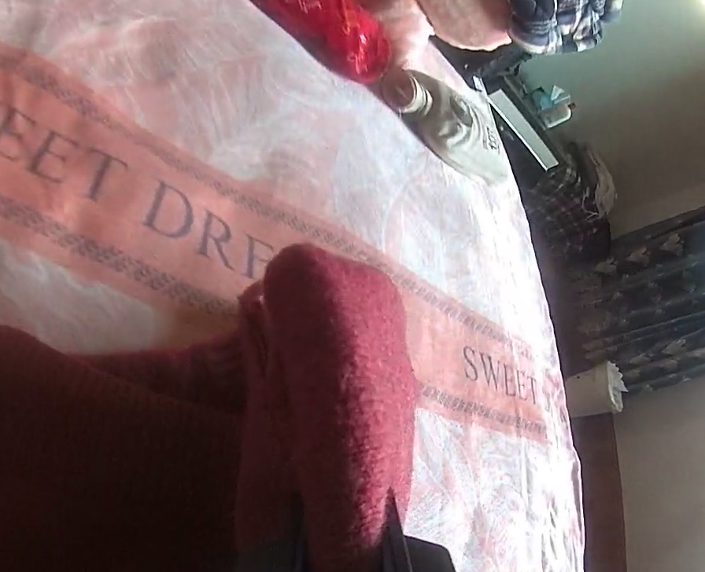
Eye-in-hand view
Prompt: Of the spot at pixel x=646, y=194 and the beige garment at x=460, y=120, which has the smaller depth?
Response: Going with the beige garment at x=460, y=120.

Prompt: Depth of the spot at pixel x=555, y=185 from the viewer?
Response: About 191.8 centimetres from the camera.

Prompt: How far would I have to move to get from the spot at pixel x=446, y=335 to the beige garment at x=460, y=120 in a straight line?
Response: Looks like 36.0 centimetres.

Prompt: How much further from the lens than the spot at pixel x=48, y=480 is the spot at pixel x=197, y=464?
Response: It's 4.8 centimetres deeper.

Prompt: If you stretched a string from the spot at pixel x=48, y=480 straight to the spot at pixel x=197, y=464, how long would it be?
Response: My estimate is 7.7 centimetres.

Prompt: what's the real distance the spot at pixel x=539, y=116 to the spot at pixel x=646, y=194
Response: I'd say 123.9 centimetres.

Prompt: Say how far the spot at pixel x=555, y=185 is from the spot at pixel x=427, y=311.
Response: Somewhere around 168.9 centimetres.

